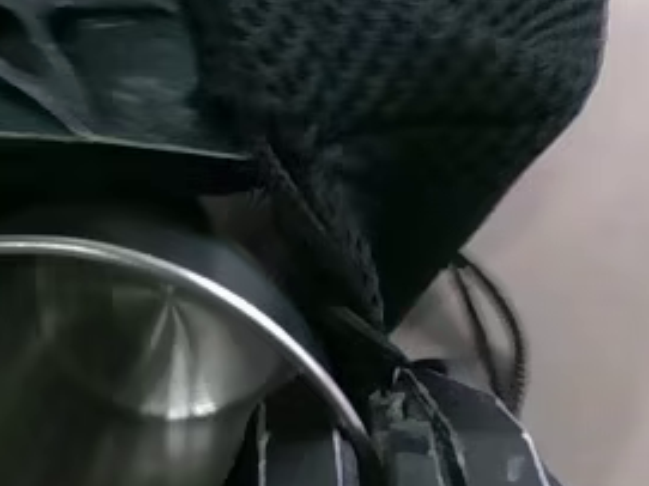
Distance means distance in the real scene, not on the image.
1. Find the distance between the spot at [3, 468] and the spot at [286, 274]. A rough figure will do.
~2 inches
2. Between the spot at [484, 152] and the spot at [80, 94], how far is it? A rough figure will do.
2 inches or so.
3. Between the spot at [255, 458] and the spot at [65, 355], how much farther out is the latter? A rough figure will do.
The spot at [65, 355] sits 2 inches further back.
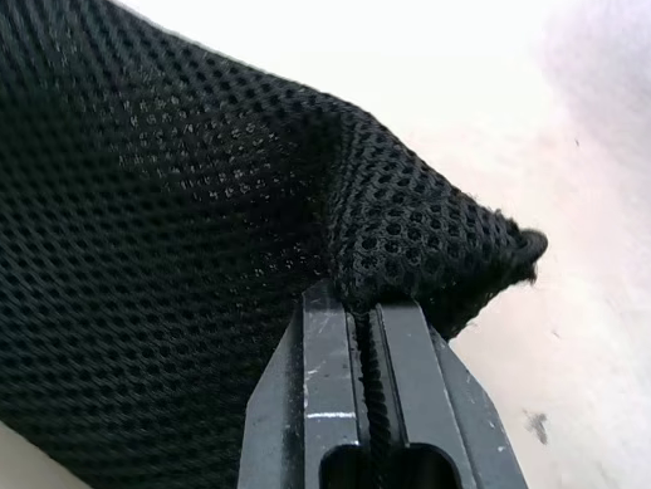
4. Find the distance between the spot at [106, 255] and the spot at [165, 474]. A rough figure will do.
~2 inches
5. Between the spot at [6, 45] and the spot at [333, 258], how far is it? A rough figure will do.
3 inches or so.
6. Between the spot at [411, 259] and the spot at [117, 341], how much farther out is the latter? A rough figure will do.
The spot at [117, 341] sits 1 inch further back.
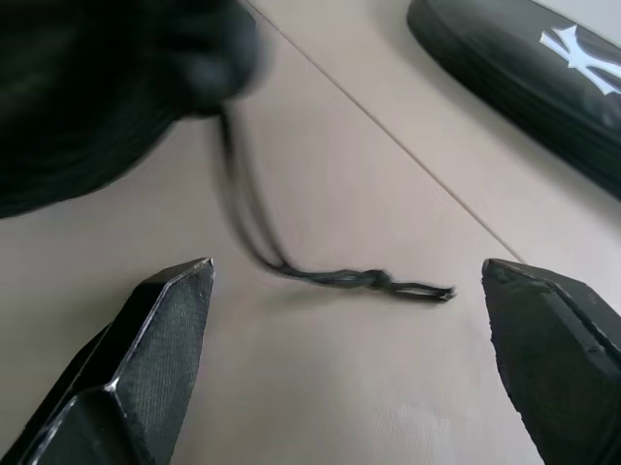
7. Find the distance between the spot at [555, 190] and the spot at [382, 51]. A rough figure will do.
~5 inches
8. Between the spot at [578, 133] and the spot at [167, 419], how far is it? A rough figure will do.
9 inches or so.
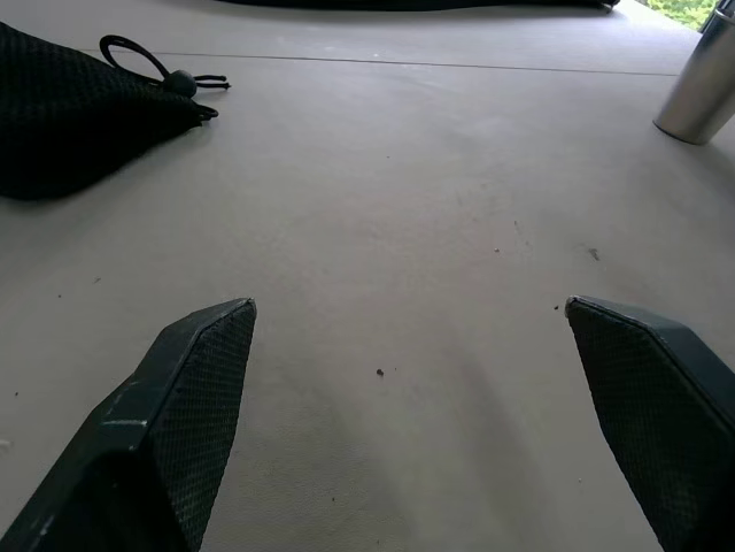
9. Find the distance between the spot at [435, 413] and the spot at [403, 171]. A rough figure will do.
~5 inches
10. Between the spot at [10, 64] and the spot at [713, 81], how far is it? A rough figure will do.
16 inches or so.
